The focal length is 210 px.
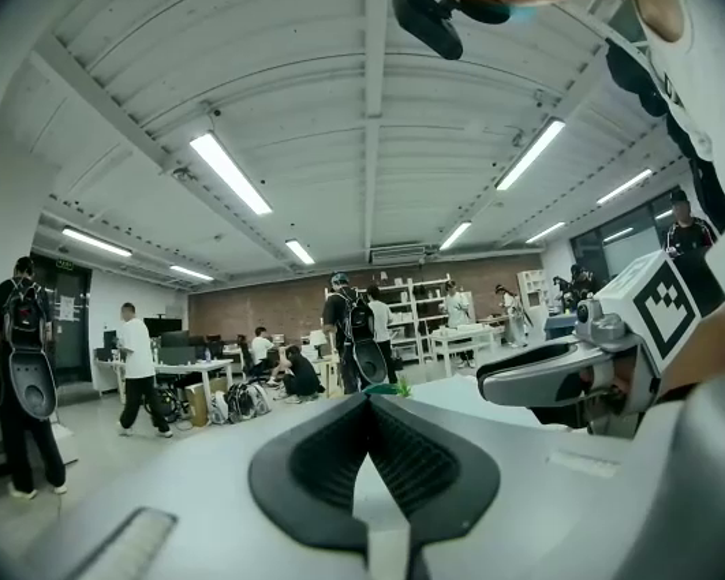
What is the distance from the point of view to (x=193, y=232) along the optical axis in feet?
9.151

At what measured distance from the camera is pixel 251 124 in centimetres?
139.7

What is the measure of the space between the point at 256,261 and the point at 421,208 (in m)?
3.704

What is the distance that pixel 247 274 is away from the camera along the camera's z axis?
186.21 inches

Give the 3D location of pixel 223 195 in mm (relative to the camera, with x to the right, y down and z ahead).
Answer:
(-1754, -1201, 2204)

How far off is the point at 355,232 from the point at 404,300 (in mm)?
1889

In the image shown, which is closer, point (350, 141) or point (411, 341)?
point (350, 141)

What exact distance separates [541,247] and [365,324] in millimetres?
5386

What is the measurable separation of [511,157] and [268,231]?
377.3 centimetres

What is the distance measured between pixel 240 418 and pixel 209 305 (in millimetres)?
3732

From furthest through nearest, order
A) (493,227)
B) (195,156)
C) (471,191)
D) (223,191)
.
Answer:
(493,227)
(471,191)
(223,191)
(195,156)

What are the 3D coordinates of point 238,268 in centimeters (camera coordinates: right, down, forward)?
(-299.9, -54.4, 455.3)

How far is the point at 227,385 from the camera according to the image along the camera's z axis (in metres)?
2.521

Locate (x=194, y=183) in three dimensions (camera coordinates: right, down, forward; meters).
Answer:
(-1.860, -1.198, 1.784)

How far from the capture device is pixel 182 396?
239.9cm

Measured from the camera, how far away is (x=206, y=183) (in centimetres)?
191.9

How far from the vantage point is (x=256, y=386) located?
2.457m

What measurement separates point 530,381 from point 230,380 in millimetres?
3422

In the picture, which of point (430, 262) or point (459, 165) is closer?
point (459, 165)

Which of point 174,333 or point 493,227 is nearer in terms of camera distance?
point 174,333

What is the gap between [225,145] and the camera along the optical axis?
151.5cm

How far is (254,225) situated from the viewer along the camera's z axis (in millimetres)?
3063

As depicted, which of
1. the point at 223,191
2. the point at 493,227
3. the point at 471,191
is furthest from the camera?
the point at 493,227
